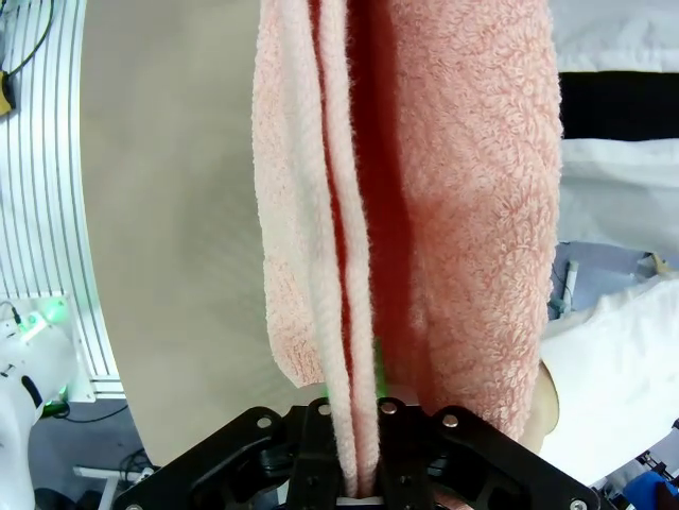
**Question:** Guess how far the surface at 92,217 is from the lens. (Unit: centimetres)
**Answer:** 45.9cm

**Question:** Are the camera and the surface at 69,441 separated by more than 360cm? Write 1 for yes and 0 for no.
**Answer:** 0

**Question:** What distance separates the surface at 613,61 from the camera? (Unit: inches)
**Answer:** 12.0in

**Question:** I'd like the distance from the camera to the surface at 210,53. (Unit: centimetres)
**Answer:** 43.7cm

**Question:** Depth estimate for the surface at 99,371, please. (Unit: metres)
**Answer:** 0.657m

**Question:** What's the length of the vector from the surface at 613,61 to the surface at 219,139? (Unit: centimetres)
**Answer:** 49.7cm

